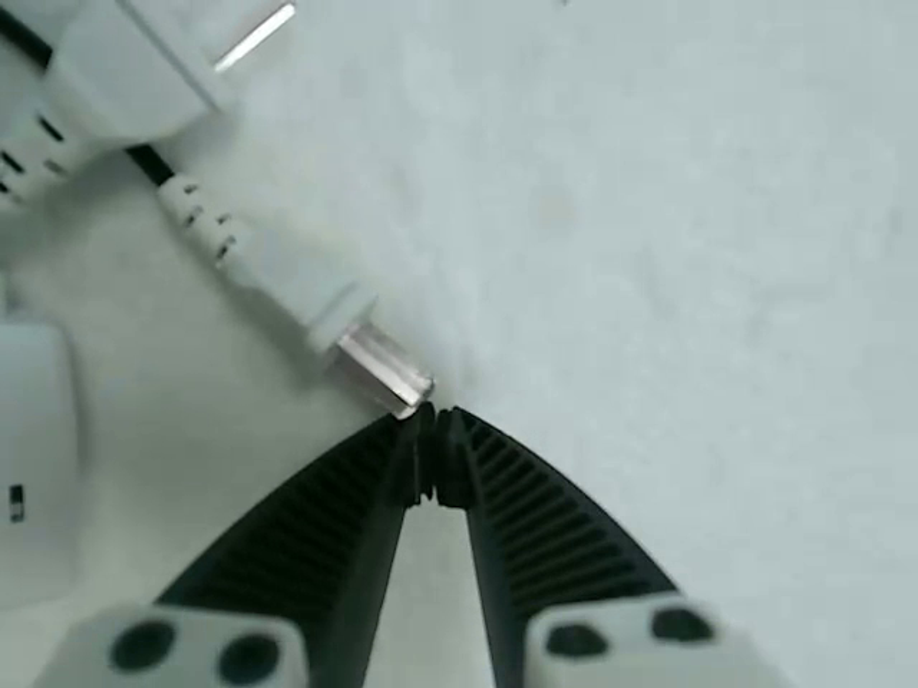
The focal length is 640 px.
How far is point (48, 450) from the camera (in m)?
0.11
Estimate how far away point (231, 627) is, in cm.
7.2
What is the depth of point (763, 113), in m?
0.12
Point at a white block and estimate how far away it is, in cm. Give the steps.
Pixel: (29, 473)
Edge pixels: (40, 323), (40, 601)
Apparent size = 601 - 323 = 278 px
True size ~ 5.0 cm
Distance = focal length * true size / apparent size = 640 * 5.0 / 278 = 11.5 cm
